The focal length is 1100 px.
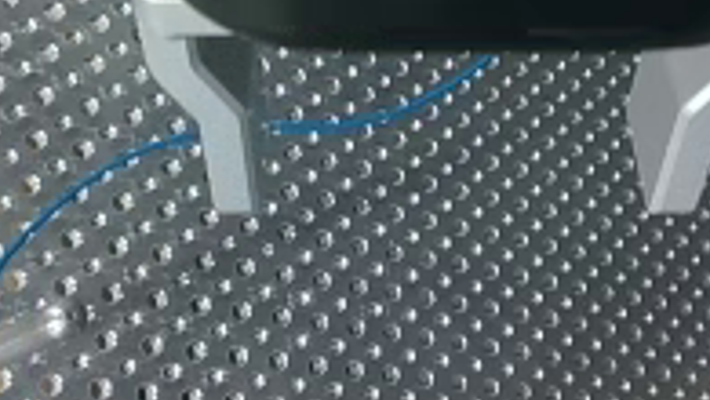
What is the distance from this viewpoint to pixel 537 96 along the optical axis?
62.1 centimetres

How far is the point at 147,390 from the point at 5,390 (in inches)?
2.28

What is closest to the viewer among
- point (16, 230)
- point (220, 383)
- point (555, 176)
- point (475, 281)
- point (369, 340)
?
point (16, 230)

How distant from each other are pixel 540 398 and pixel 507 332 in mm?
38

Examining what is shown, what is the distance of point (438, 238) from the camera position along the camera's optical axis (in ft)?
1.843

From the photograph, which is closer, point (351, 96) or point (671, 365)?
point (351, 96)

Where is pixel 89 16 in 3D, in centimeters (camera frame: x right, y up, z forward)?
(-11.9, 8.2, 49.2)

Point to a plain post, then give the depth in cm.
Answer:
(9,340), 43.8 cm

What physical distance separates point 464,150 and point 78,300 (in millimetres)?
222

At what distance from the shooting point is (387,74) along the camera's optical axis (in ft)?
1.865

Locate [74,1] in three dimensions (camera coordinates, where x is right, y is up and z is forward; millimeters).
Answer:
(-125, 88, 490)

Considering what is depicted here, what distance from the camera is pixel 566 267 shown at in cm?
60.2

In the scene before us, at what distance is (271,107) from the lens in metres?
0.528

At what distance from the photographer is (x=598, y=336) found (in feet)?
1.980

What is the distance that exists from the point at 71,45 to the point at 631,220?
0.331 metres

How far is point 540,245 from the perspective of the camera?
1.958 ft

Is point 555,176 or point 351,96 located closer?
point 351,96

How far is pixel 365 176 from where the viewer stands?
21.54 inches
